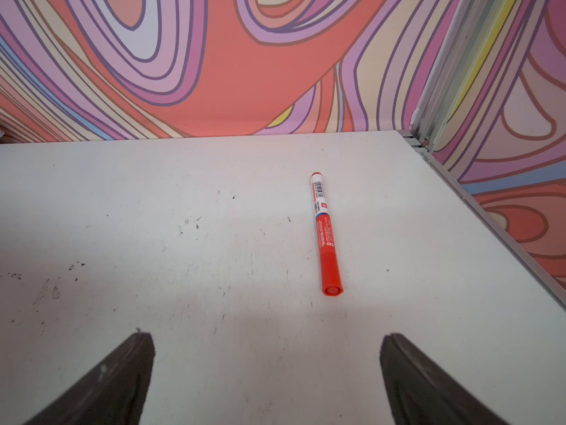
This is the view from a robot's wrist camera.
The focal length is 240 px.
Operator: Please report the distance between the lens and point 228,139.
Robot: Around 375 mm.
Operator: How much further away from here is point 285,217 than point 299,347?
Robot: Roughly 89 mm.
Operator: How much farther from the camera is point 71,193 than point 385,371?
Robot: by 180 mm
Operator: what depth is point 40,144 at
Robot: That's 353 mm.
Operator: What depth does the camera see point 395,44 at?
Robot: Looks like 356 mm.
